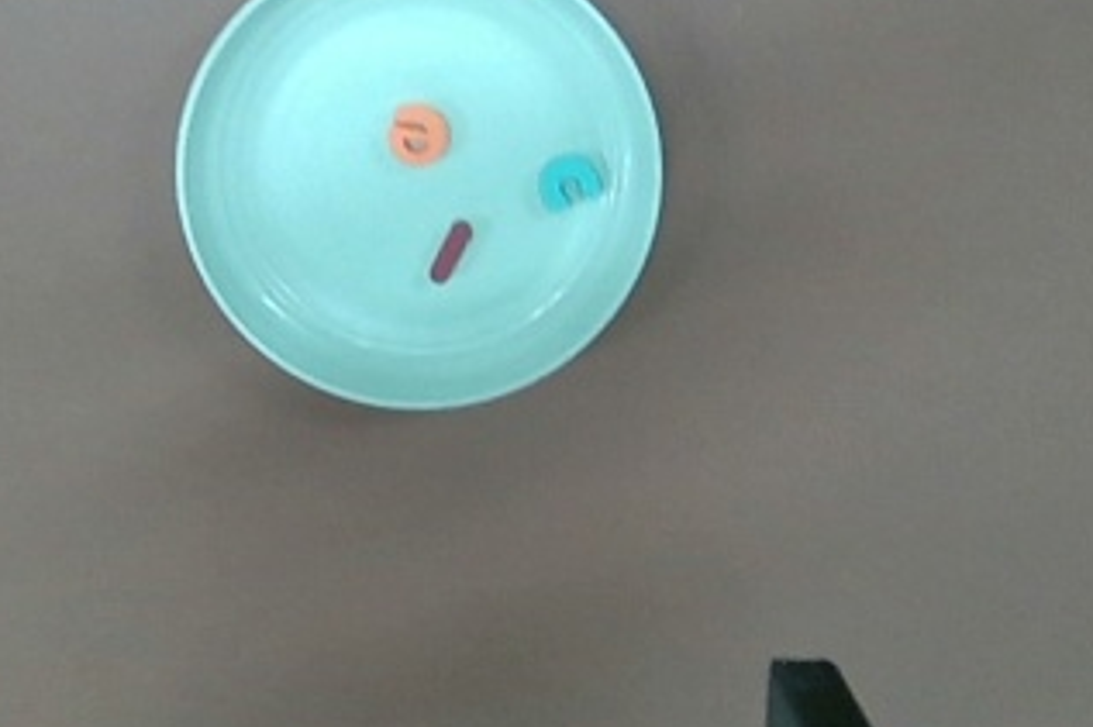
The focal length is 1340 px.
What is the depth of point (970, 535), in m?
0.612
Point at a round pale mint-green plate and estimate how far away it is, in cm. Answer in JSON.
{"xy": [318, 236], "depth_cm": 57.2}
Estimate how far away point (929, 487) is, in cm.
60.7
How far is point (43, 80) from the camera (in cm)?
55.9
